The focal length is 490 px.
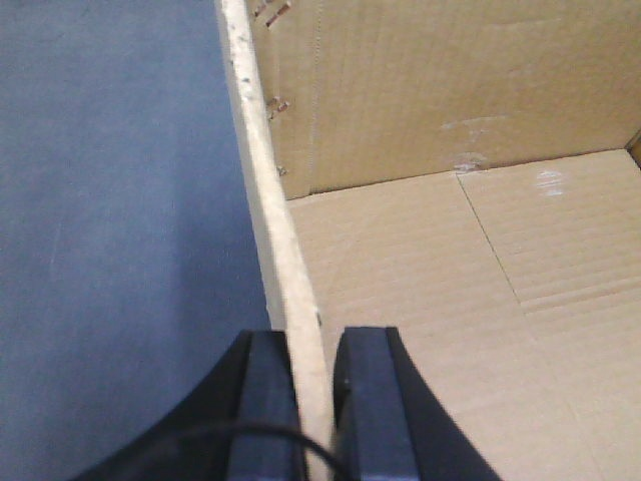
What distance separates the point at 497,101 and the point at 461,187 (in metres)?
0.07

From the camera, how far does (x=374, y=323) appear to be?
298 millimetres

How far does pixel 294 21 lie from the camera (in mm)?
233

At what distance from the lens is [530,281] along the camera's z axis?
1.048 feet

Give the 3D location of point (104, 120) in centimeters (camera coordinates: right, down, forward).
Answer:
(-25.7, -12.3, 62.0)

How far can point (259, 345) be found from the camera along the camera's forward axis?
0.328 feet

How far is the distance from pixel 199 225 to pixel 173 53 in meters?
0.32

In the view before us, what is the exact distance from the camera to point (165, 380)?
0.43 metres

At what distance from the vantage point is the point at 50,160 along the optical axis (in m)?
0.58

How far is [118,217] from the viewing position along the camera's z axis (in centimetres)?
52.7

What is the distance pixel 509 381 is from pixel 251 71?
0.789 feet

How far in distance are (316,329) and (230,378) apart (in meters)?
0.02

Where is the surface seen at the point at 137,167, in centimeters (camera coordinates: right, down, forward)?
(-19.9, -5.9, 57.2)

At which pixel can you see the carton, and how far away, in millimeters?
(432,261), 323 millimeters

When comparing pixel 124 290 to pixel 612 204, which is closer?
pixel 612 204

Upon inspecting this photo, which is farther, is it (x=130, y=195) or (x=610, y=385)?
(x=130, y=195)

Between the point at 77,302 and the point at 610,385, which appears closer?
the point at 610,385

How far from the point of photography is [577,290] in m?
0.32
